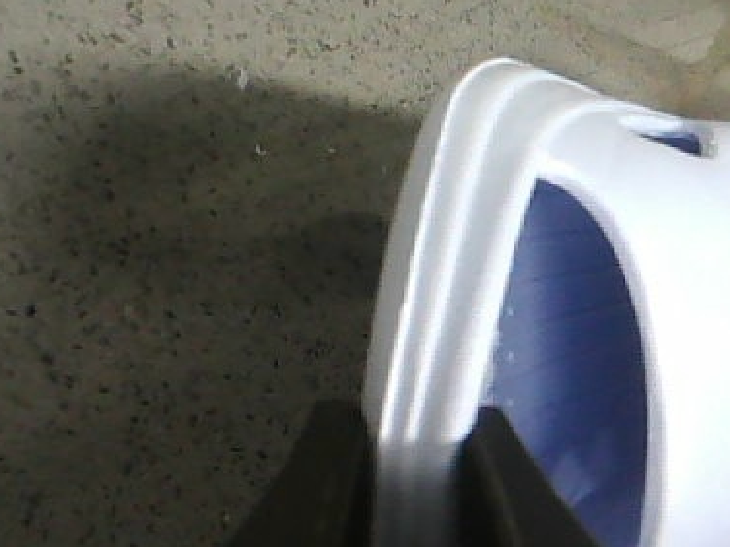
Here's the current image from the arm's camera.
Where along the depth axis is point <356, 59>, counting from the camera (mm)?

approx. 277 mm

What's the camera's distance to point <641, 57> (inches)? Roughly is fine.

approx. 19 in

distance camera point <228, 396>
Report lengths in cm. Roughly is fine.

approx. 21 cm

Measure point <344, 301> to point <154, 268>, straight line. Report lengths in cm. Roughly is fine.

approx. 6 cm

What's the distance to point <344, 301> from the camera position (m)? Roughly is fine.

approx. 0.25 m

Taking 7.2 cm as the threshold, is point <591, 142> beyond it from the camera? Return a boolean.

true

